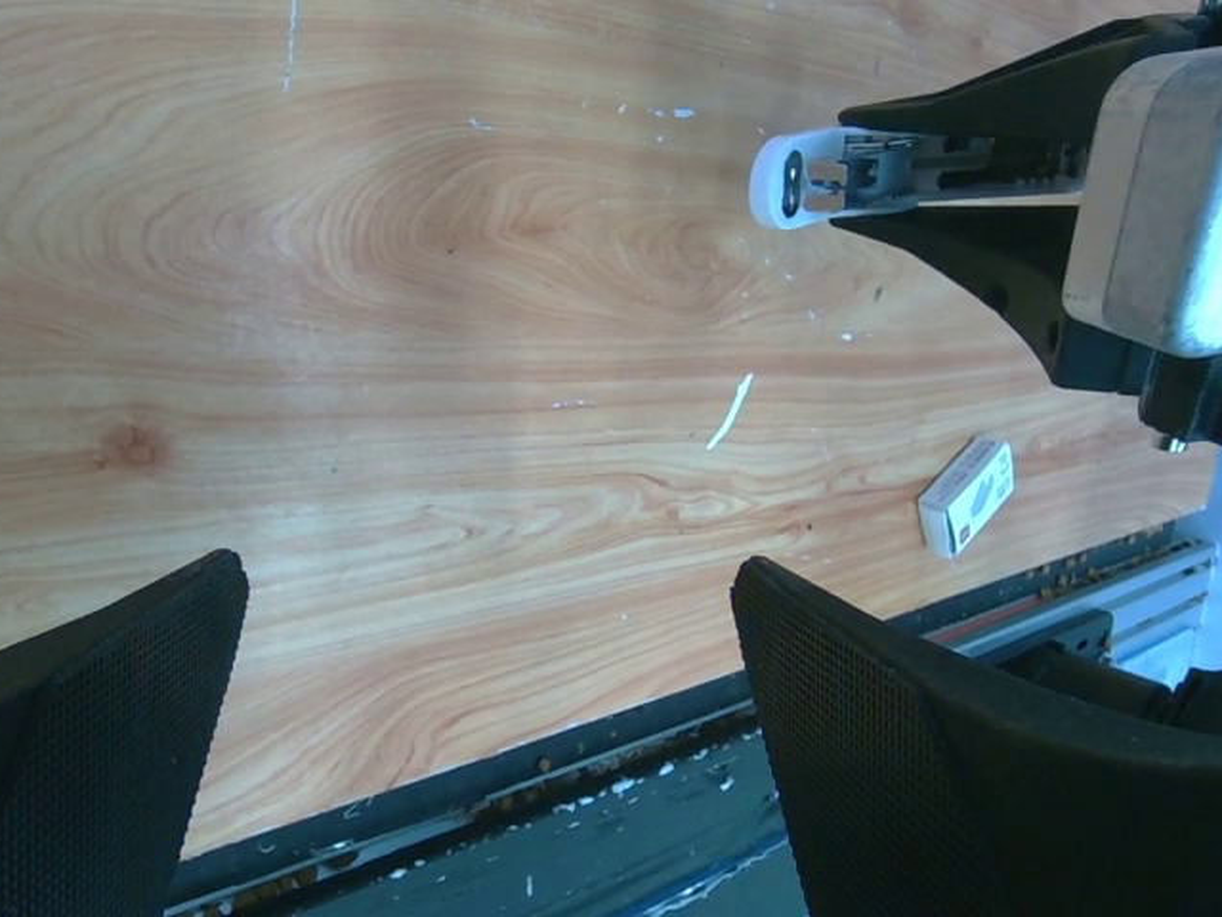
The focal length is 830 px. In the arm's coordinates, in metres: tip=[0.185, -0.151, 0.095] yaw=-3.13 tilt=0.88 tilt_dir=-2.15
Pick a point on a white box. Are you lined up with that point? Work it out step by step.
White box: at (972, 488)
Where the gripper would land, going straight down: (308, 484)
Gap right in the picture ≈ 0.322 m
Gap up in the picture ≈ -0.031 m
Picture right, in the arm's axes = (cos(yaw), sin(yaw)) = (cos(-3.13), sin(-3.13)) = (-1.000, -0.012)
Picture up, in the arm's axes = (-sin(yaw), cos(yaw)) = (0.012, -1.000)
Move = gap right × picture right + gap up × picture up = 0.322 × (-1.000, -0.012) + (-0.031) × (0.012, -1.000) = (-0.322, 0.027) m
Goal = tip + move = (0.185, -0.151) + (-0.322, 0.027) = (-0.137, -0.124) m
Distance to move = √((-0.322)² + 0.027²) = 0.323 m
Lined up (within 0.02 m)? 0.323 ≥ 0.02, so no
